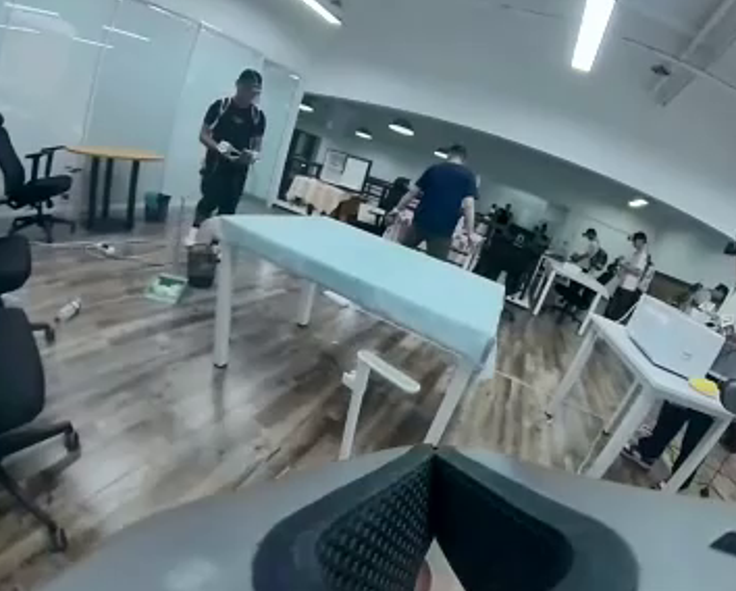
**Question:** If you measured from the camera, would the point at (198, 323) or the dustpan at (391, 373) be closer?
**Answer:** the dustpan at (391, 373)

